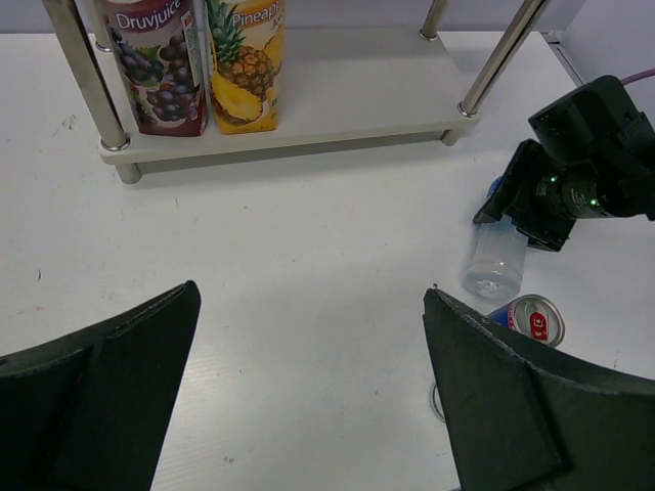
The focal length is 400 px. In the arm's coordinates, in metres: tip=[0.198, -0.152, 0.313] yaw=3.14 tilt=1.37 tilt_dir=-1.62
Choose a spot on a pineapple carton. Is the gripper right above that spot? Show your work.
Pineapple carton: pixel (247, 28)
Where the gripper would land: (262, 396)
Gap right in the picture: about -0.049 m
Gap up in the picture: about 0.278 m
Picture right, in the arm's axes = (cos(yaw), sin(yaw)) = (cos(3.14), sin(3.14)) = (-1.000, 0.002)
Picture up, in the arm's axes = (-sin(yaw), cos(yaw)) = (-0.002, -1.000)
Move = gap right * picture right + gap up * picture up = -0.049 * (-1.000, 0.002) + 0.278 * (-0.002, -1.000) = (0.048, -0.278) m
Target = tip + move = (0.198, -0.152) + (0.048, -0.278) = (0.246, -0.430) m
Distance to move = sqrt(0.048^2 + (-0.278)^2) = 0.282 m
Lined up (within 0.02 m)? 0.282 >= 0.02, so no
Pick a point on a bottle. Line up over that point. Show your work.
Bottle: pixel (494, 271)
Where the gripper would land: (262, 396)
Gap right in the picture: about 0.253 m
Gap up in the picture: about 0.139 m
Picture right, in the arm's axes = (cos(yaw), sin(yaw)) = (cos(3.14), sin(3.14)) = (-1.000, 0.002)
Picture up, in the arm's axes = (-sin(yaw), cos(yaw)) = (-0.002, -1.000)
Move = gap right * picture right + gap up * picture up = 0.253 * (-1.000, 0.002) + 0.139 * (-0.002, -1.000) = (-0.253, -0.138) m
Target = tip + move = (0.198, -0.152) + (-0.253, -0.138) = (-0.055, -0.290) m
Distance to move = sqrt((-0.253)^2 + (-0.138)^2) = 0.288 m
Lined up before moving (within 0.02 m)? 0.288 >= 0.02, so no
